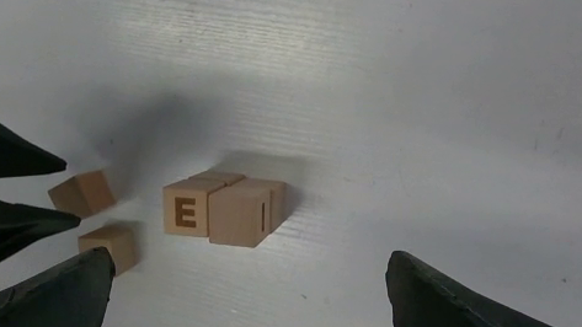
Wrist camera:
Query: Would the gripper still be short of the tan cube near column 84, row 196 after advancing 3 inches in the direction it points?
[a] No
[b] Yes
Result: [b] Yes
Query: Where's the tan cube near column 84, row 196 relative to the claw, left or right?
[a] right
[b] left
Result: [b] left
